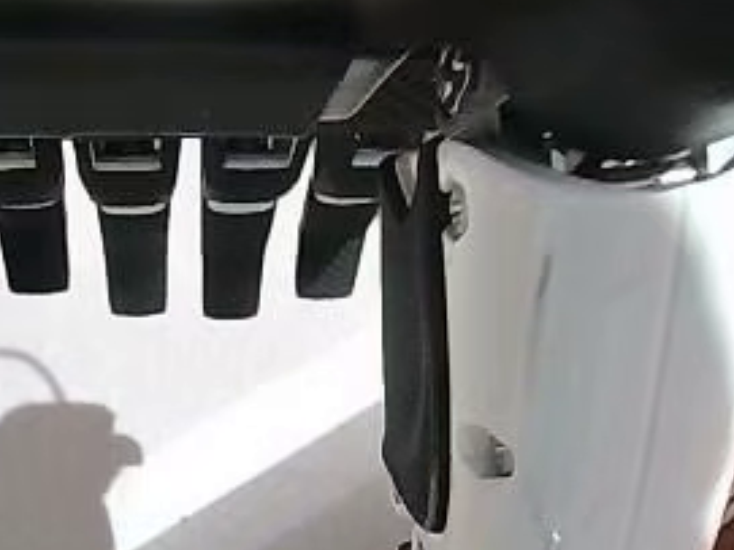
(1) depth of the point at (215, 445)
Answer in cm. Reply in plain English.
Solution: The z-distance from the camera to the point at (215, 445) is 61.1 cm.
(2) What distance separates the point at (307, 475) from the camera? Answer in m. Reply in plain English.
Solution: In camera coordinates, the point at (307, 475) has a depth of 0.629 m.
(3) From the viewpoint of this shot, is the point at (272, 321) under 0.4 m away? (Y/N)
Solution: N
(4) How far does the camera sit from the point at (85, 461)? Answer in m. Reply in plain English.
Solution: The camera is separated from the point at (85, 461) by 0.573 m.
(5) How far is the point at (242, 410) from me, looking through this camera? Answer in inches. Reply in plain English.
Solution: Measured from the camera, the point at (242, 410) is 24.7 in away.
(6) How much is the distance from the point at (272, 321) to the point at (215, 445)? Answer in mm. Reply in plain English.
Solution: The estimated distance from the point at (215, 445) to the point at (272, 321) is 104 mm.
